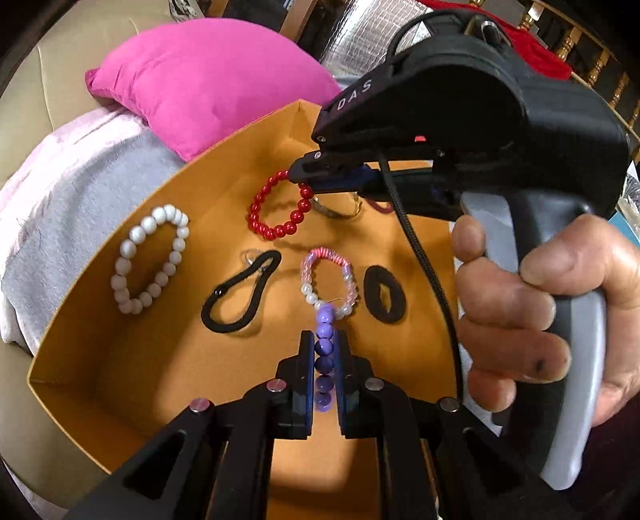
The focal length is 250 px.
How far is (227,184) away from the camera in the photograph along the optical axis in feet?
0.641

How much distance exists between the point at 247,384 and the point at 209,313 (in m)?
0.048

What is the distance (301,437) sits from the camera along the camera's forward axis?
6.4 cm

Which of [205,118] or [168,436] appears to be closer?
[168,436]

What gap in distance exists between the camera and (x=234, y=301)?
152 mm

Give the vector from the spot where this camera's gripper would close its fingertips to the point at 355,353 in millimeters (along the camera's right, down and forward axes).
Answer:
(25, 20, 32)

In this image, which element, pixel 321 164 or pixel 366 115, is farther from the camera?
pixel 321 164

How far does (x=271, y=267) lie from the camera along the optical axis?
167mm

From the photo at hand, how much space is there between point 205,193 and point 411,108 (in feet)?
0.510

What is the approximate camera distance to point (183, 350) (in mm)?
124

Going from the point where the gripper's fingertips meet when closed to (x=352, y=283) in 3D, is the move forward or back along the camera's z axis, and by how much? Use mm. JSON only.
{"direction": "forward", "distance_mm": 60}

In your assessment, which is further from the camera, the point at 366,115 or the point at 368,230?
the point at 368,230

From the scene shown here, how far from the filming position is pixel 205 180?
0.511ft

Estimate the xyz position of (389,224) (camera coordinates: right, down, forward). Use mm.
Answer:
(76, -55, 258)

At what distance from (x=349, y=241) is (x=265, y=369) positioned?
0.134 metres

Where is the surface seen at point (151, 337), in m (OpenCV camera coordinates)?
(-0.102, 0.038, 0.119)

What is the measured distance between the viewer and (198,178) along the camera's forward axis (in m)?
0.146

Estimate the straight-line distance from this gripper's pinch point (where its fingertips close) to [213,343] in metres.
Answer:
0.064

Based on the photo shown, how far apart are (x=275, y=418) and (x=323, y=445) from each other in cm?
8.3

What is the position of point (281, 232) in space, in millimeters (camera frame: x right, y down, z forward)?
(-27, -29, 167)

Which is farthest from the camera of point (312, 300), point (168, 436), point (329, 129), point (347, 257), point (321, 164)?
point (347, 257)

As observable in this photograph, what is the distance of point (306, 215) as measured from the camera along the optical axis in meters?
0.218

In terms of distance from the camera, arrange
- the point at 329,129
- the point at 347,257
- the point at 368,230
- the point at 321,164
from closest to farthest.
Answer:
the point at 329,129 < the point at 321,164 < the point at 347,257 < the point at 368,230

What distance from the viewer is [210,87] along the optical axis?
0.592ft

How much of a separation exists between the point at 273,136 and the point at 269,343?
222 millimetres

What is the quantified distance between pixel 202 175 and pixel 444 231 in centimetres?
20.3

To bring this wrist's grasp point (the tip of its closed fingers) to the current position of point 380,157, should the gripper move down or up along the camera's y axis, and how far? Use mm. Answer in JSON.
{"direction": "up", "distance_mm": 90}
